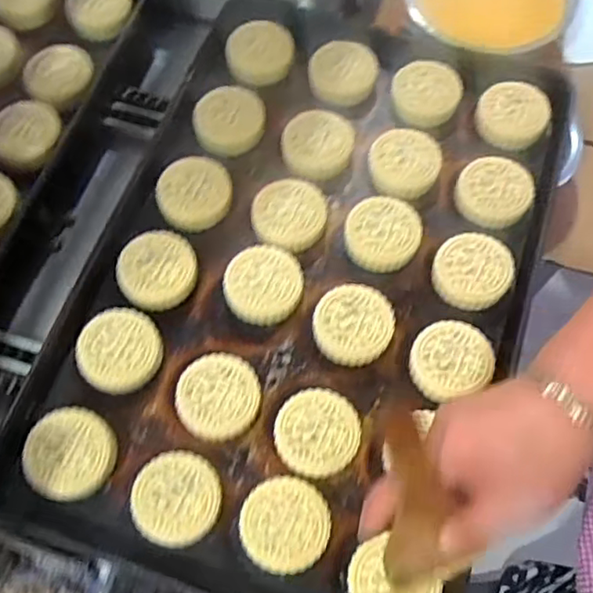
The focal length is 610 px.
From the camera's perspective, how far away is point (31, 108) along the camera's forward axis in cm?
64.9

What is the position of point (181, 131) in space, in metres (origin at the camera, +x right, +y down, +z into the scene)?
(-0.126, -0.180, 0.674)

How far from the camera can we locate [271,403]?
0.544m

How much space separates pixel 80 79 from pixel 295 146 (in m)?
0.248

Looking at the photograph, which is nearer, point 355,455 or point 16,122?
point 355,455

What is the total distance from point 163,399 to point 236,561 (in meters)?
0.148

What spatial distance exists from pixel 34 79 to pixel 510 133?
20.14 inches

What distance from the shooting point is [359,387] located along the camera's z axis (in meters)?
0.548

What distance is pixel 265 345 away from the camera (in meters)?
0.568

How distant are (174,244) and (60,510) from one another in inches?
10.02

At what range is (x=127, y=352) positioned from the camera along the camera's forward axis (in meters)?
0.536

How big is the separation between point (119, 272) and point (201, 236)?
9.0cm

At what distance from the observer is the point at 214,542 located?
1.602 feet

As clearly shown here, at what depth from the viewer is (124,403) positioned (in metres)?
0.557

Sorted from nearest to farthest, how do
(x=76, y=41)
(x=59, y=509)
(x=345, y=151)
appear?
(x=59, y=509), (x=345, y=151), (x=76, y=41)

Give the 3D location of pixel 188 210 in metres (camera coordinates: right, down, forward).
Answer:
(-0.105, -0.083, 0.598)

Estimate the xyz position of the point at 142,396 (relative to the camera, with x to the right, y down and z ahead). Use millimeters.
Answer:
(-141, 92, 555)

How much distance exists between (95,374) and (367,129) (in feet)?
1.252

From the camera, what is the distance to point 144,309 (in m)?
0.572

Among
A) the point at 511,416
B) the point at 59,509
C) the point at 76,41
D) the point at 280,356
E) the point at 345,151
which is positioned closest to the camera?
the point at 511,416

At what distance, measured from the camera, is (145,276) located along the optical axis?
56.1 centimetres

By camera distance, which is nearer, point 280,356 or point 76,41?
point 280,356
